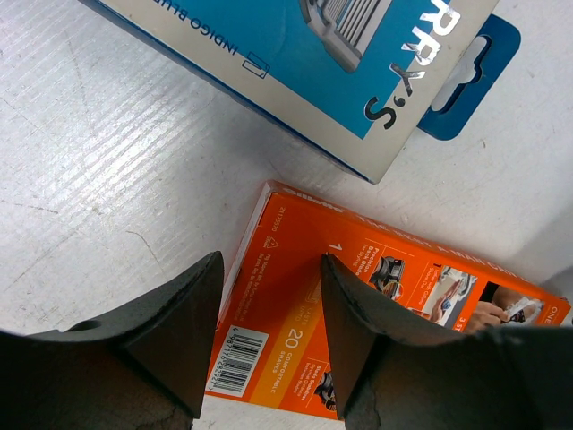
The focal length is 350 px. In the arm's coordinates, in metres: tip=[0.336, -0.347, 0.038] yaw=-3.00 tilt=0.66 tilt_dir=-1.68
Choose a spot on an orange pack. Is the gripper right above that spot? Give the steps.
Orange pack: pixel (269, 360)
Spot straight below the gripper: (272, 259)
Offset right in the picture ~ -0.003 m
Offset up in the picture ~ -0.048 m
Picture right, in the arm's axes = (cos(yaw), sin(yaw)) = (cos(-3.00), sin(-3.00)) = (-0.990, -0.141)
Picture up, in the arm's axes = (-sin(yaw), cos(yaw)) = (0.141, -0.990)
Move = offset right * picture right + offset up * picture up = -0.003 * (-0.990, -0.141) + (-0.048) * (0.141, -0.990) = (-0.004, 0.048) m
New position = tip + move = (0.336, -0.347) + (-0.004, 0.048) = (0.332, -0.299) m
Length of the move = sqrt((-0.004)**2 + 0.048**2) = 0.048 m
Lined up (within 0.02 m)? 0.048 >= 0.02, so no
